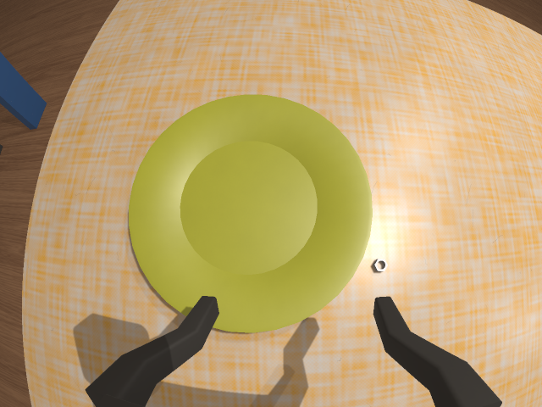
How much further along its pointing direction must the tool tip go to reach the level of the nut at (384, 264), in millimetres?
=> 75
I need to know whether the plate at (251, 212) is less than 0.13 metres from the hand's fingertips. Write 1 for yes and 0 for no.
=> 1
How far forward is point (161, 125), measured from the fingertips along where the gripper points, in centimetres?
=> 11.5
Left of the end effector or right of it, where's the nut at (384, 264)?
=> right
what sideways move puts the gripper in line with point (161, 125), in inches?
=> 5.0 to the left
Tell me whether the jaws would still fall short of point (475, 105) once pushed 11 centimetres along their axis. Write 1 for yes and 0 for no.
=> 1
